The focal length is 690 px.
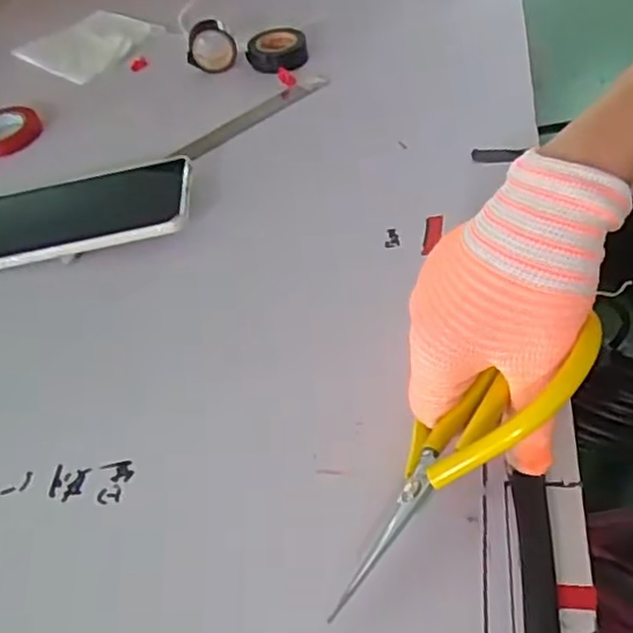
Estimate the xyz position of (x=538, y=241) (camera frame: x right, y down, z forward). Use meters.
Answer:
(0.088, -0.030, 0.264)

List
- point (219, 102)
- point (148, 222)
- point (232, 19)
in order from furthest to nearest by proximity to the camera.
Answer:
1. point (232, 19)
2. point (219, 102)
3. point (148, 222)

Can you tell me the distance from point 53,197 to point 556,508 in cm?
39.9

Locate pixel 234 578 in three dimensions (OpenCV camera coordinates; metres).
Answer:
(-0.066, 0.215, 0.578)

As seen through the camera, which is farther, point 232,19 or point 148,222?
point 232,19

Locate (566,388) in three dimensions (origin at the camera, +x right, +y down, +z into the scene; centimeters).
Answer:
(10.2, 2.9, 27.2)

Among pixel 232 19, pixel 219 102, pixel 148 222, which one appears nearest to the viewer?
pixel 148 222

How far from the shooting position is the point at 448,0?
739 mm

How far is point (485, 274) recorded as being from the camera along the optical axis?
27.6cm

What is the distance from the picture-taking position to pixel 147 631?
0.55 metres

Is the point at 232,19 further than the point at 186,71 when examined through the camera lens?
Yes

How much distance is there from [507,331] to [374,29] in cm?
57.3

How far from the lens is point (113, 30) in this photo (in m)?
0.71

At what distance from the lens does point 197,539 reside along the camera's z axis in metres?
0.59

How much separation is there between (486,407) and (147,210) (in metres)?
0.27

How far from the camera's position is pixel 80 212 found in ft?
1.59

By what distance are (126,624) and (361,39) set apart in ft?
2.01

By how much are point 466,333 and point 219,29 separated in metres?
0.44

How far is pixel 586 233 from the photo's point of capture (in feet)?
0.87

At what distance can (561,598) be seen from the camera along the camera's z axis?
278 millimetres

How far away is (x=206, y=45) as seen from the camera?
0.62m

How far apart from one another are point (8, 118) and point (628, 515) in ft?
1.91
